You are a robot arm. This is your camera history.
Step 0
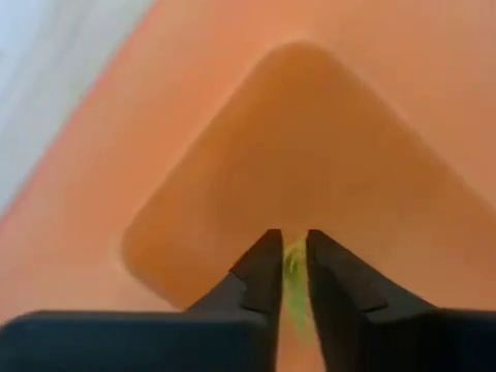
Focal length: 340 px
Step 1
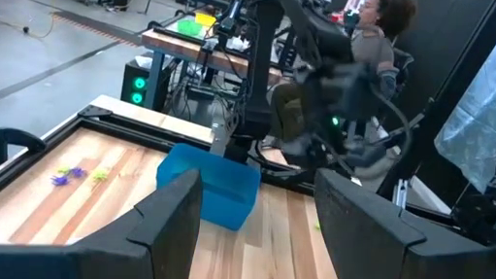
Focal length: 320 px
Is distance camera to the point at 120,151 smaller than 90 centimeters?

Yes.

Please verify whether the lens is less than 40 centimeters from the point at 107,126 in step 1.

No.

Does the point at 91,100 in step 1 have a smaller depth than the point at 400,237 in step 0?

No.

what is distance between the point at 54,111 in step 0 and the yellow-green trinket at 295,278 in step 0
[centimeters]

10.3

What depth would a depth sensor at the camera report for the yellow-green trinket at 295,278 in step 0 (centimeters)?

12.5

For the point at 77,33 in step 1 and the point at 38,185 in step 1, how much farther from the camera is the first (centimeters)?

327.5

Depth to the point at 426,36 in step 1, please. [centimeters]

336.9

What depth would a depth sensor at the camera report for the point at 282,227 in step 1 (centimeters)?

63.1

